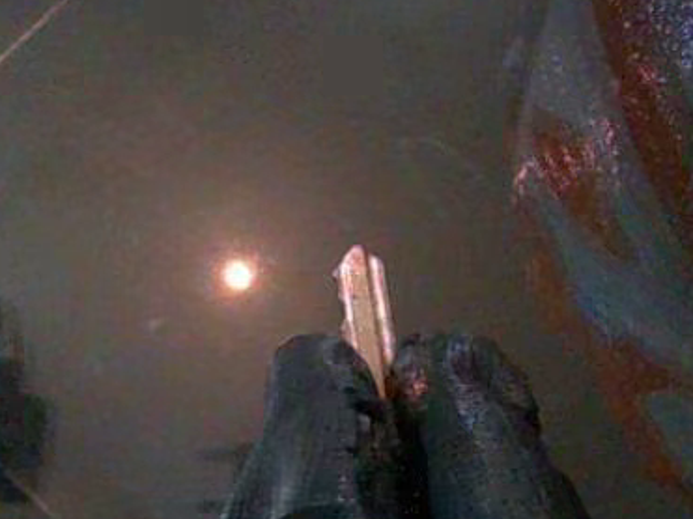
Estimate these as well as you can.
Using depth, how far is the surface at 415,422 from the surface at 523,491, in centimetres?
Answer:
about 1.4 centimetres
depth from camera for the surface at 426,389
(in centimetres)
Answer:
about 8.0 centimetres
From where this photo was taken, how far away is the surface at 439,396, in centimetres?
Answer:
about 7.7 centimetres
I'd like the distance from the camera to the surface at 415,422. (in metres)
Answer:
about 0.076 metres
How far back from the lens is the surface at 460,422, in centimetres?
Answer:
about 7.3 centimetres
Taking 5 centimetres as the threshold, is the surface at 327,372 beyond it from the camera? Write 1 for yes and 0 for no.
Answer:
1
